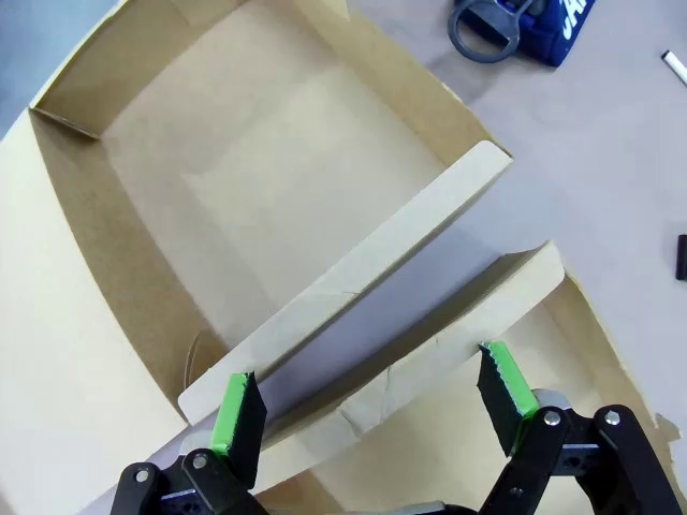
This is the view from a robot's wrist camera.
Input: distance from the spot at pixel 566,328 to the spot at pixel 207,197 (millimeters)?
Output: That's roughly 252 millimeters.
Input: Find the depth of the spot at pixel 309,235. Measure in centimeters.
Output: 24.8 centimeters or so.
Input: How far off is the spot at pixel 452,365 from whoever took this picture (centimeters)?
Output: It's 13.8 centimeters away.
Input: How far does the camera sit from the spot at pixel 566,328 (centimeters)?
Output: About 21.1 centimeters from the camera.
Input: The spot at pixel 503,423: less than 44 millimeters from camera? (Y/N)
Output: N.
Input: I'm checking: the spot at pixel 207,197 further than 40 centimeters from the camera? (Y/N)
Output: N.
